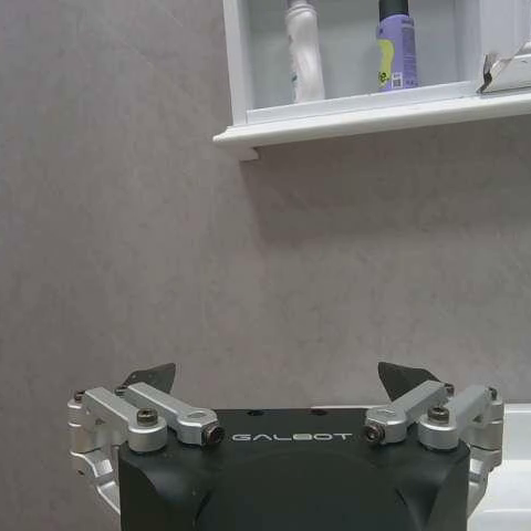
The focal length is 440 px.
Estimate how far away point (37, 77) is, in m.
0.67
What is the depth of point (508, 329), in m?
0.58
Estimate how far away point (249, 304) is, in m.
0.65
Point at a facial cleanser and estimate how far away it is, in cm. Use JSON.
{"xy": [305, 52], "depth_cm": 52.0}
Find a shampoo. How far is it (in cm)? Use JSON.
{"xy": [397, 47], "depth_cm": 50.4}
